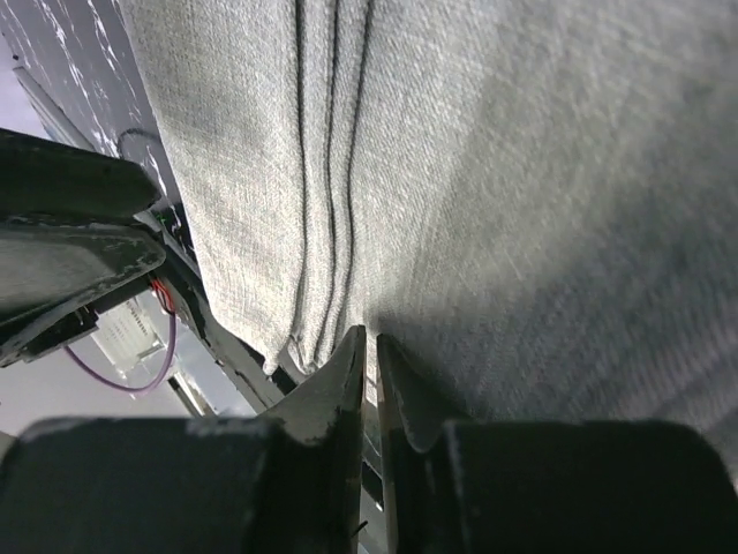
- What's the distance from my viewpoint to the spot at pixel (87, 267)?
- Around 109 millimeters
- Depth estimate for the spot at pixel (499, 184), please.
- Around 83 millimeters
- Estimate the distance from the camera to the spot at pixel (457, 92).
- Around 79 millimeters
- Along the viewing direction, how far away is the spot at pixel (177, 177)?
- Around 162 millimeters
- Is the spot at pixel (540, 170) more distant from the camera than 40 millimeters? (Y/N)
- Y
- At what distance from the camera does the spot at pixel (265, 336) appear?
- Around 188 millimeters
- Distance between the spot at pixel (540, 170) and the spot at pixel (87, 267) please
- Around 105 millimeters
